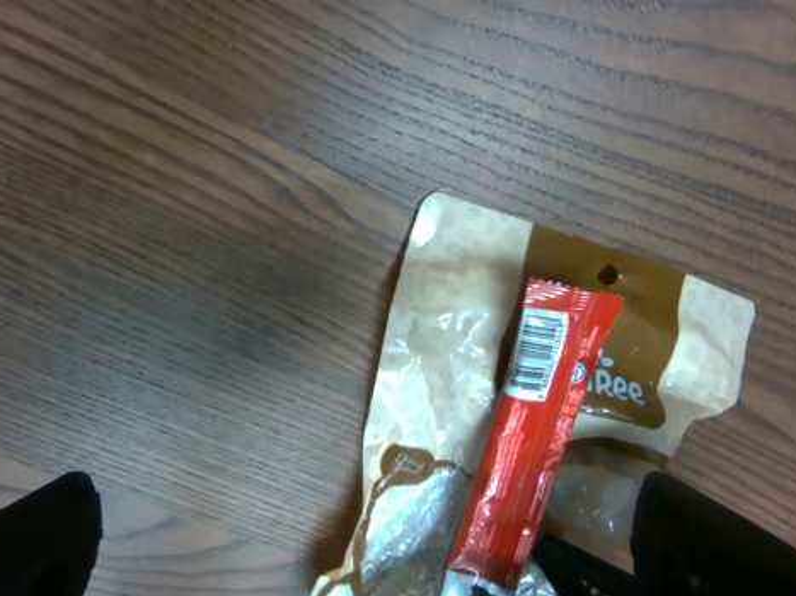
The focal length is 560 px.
Which way would a fan aimed from the barcode at the snack pouch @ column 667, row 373 push the air, left or right as seen by the camera?
[1] left
[2] right
2
To slide the snack pouch toward the barcode, which way should I push it, right or left, from the camera's view?
[1] left
[2] right
1
